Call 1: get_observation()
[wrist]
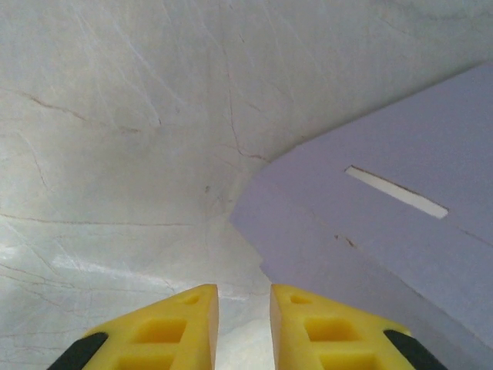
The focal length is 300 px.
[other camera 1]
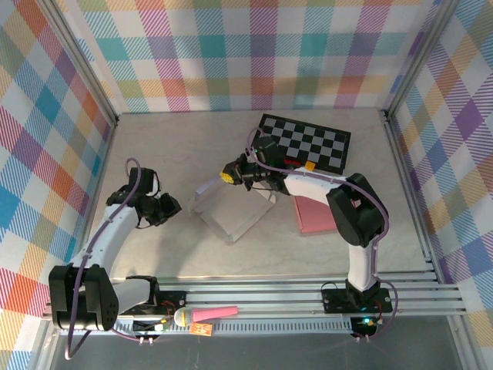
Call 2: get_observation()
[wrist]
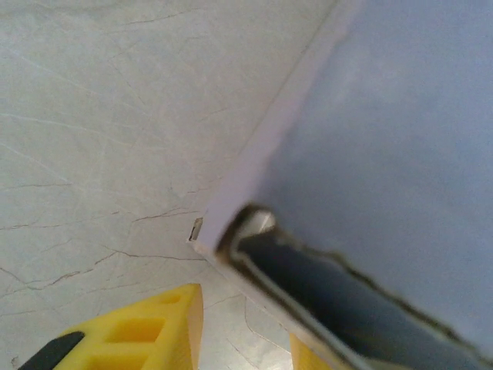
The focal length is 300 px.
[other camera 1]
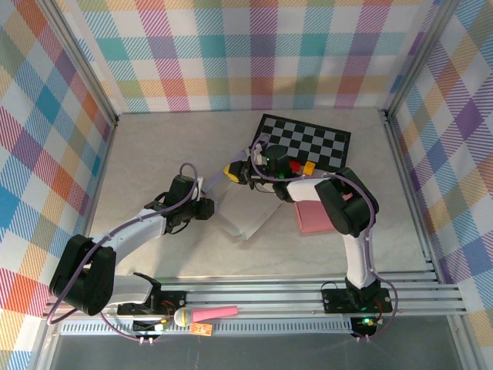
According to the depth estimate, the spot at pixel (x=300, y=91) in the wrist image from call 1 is 7 inches from the camera.
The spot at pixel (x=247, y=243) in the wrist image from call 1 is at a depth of 8 inches.
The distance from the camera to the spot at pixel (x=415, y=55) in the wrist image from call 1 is 8 inches.
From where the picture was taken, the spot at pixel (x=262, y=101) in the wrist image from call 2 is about 7 inches away.
